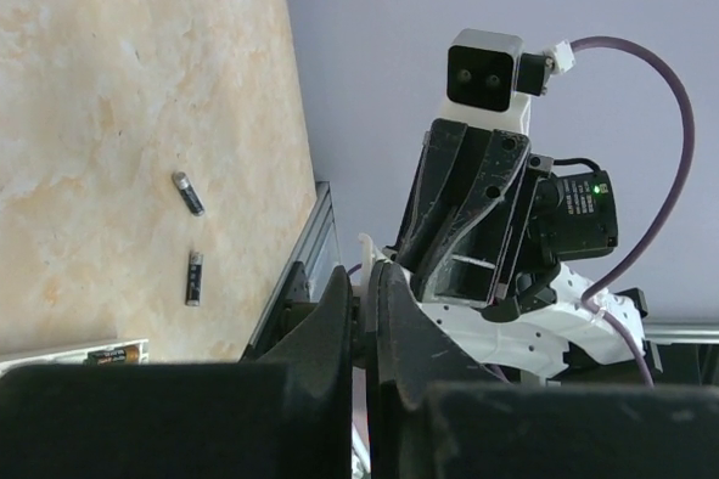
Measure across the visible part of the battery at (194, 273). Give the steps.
Actual size ~ 4.3 cm
Opposite edges: (192, 306), (196, 252)
Apparent size = sqrt((196 - 192)**2 + (306 - 252)**2) = 54 px
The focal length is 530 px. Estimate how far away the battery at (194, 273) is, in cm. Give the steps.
Distance from the camera = focal length * actual size / apparent size = 530 * 4.3 / 54 = 42.2 cm
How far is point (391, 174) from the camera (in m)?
0.86
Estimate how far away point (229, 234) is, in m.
0.50
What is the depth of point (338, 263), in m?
0.94
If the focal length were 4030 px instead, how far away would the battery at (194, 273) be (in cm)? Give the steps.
Distance from the camera = focal length * actual size / apparent size = 4030 * 4.3 / 54 = 320.9 cm
